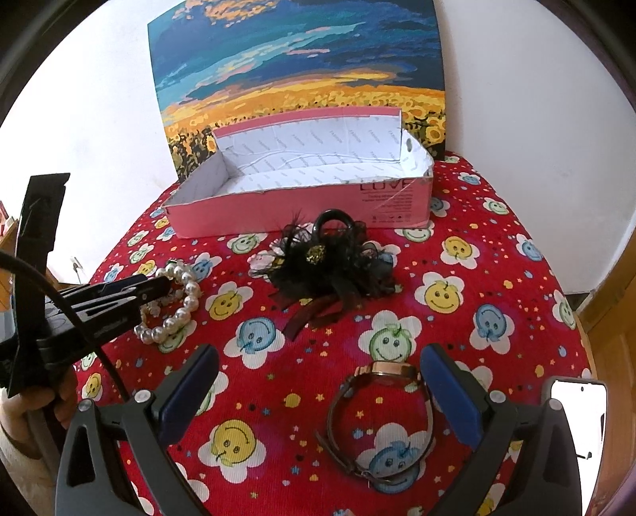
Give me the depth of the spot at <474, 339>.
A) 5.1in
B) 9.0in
A
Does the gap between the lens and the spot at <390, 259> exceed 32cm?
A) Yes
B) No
B
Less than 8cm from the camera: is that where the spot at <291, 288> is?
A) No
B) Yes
A
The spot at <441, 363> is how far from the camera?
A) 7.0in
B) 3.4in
B
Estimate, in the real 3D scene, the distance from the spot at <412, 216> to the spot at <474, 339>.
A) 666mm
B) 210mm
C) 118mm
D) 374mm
C
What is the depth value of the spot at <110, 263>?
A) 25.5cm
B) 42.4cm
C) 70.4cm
A
